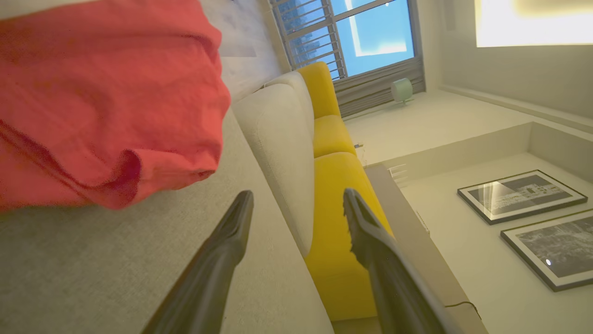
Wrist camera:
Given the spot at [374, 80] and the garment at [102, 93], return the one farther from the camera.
Probably the spot at [374, 80].
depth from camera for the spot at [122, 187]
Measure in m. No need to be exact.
The camera is 0.13 m from the spot at [122, 187].
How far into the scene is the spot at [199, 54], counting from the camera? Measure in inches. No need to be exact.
Somewhere near 7 in.
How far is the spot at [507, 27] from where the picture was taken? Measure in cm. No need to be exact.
Approximately 202 cm.
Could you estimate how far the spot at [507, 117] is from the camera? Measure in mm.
It's roughly 2040 mm from the lens.
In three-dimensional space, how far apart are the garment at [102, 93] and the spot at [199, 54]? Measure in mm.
87 mm
